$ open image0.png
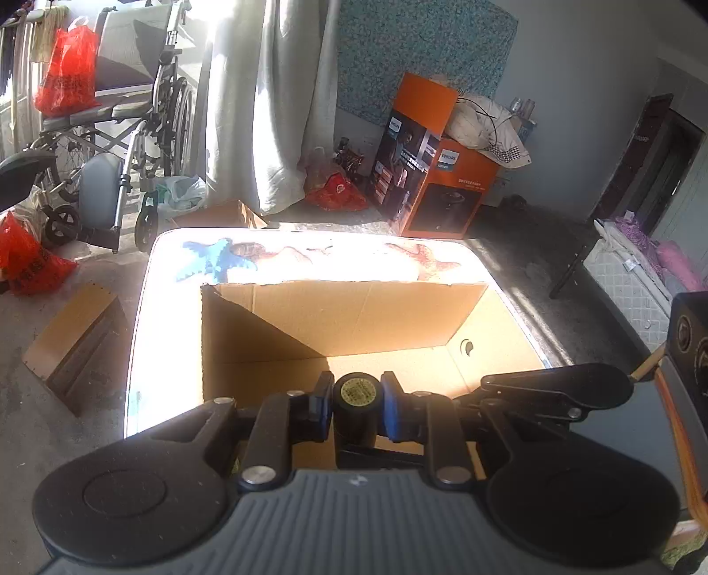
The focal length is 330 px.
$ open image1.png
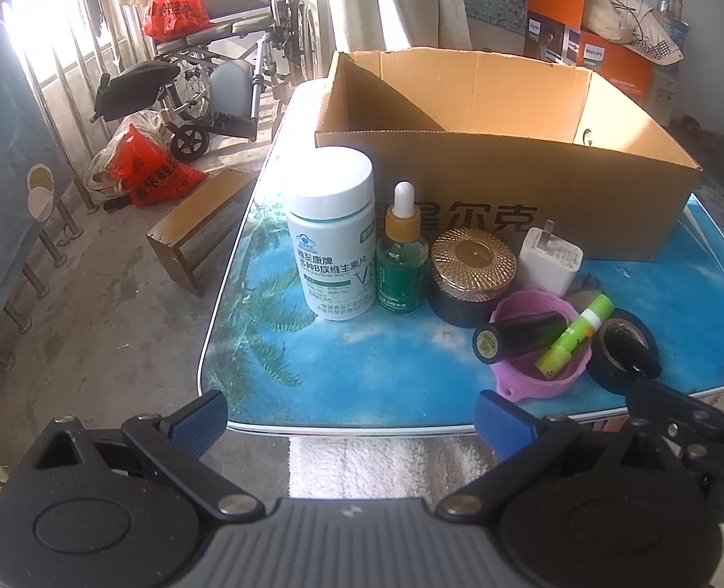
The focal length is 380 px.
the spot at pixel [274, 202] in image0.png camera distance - 130 cm
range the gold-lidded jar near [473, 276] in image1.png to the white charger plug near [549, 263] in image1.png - 6 cm
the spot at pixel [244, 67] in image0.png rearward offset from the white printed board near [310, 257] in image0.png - 37 cm
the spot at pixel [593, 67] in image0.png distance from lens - 173 cm
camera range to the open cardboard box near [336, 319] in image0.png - 33 cm
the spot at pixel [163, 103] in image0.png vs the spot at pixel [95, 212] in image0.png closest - the spot at pixel [95, 212] in image0.png
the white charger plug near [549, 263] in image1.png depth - 24 cm
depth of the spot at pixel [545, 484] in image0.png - 5 cm
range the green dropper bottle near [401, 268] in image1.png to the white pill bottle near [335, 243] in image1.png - 5 cm
